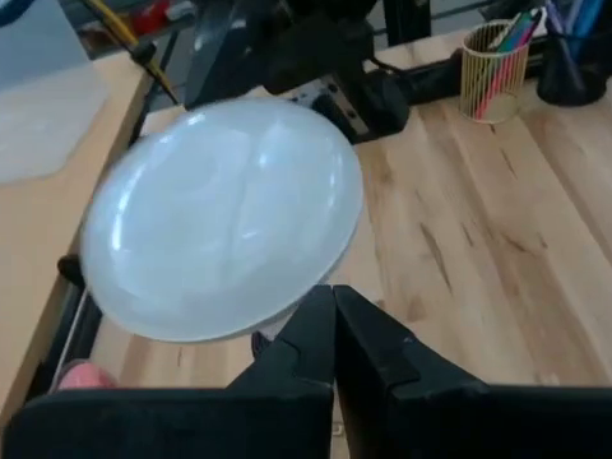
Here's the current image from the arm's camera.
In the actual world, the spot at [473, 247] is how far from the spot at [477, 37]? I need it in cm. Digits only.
28.1

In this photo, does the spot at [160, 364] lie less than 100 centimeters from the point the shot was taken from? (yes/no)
yes

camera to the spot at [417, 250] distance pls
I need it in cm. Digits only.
46.1

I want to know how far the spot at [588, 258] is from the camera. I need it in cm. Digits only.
40.6

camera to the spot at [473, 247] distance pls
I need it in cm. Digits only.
44.5

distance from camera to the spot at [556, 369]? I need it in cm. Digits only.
35.2

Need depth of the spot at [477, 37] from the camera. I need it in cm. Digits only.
53.0

